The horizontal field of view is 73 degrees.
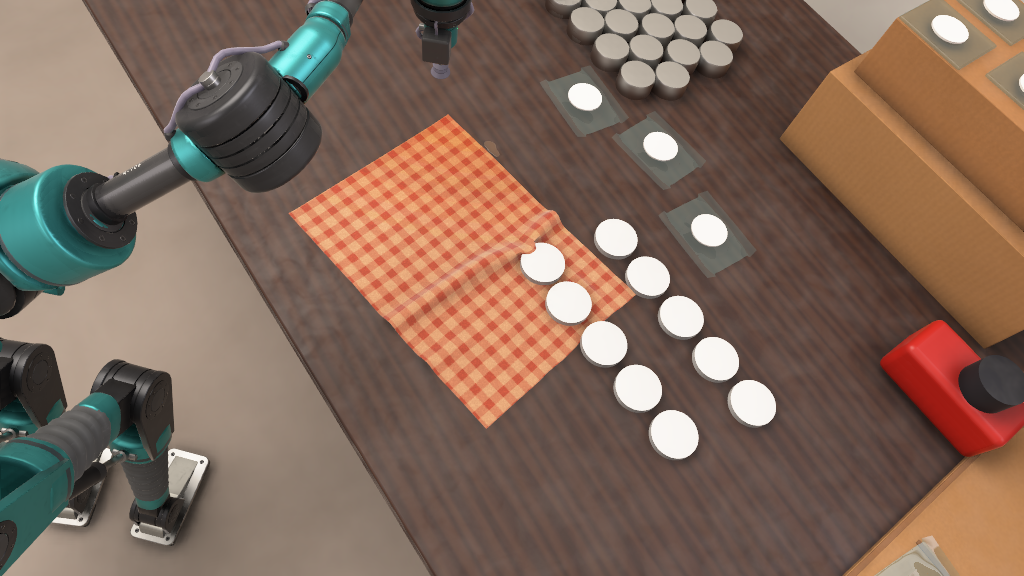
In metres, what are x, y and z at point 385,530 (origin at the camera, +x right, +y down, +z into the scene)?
(-0.284, 0.544, 1.560)

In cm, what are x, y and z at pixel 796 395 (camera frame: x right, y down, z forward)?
(42.1, 15.9, 103.0)

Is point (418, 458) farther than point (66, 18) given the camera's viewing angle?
No

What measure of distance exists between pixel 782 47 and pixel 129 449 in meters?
1.435

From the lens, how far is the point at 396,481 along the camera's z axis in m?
0.894

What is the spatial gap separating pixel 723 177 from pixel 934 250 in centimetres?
34.6

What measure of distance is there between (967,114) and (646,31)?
0.546 meters

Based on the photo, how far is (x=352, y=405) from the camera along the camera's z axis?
92.9 centimetres

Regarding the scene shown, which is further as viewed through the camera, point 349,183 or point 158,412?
point 158,412

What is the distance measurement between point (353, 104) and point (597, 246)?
468mm

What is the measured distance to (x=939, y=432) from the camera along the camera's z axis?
1036mm

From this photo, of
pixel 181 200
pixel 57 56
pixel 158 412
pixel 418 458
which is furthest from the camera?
pixel 57 56

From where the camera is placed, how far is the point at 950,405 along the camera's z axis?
3.237 feet

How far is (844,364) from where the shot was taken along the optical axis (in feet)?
3.493

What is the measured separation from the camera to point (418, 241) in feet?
3.458

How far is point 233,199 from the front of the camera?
1.042 meters

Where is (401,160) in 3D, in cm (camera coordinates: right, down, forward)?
(-17.7, -20.5, 111.6)

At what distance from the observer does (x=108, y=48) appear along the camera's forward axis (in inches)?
80.45

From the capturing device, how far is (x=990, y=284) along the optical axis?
3.449 ft

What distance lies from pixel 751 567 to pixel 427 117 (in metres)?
0.833

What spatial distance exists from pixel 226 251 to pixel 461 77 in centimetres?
92.6

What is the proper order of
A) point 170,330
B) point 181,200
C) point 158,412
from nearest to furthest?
point 158,412 → point 170,330 → point 181,200

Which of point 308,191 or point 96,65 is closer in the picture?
point 308,191
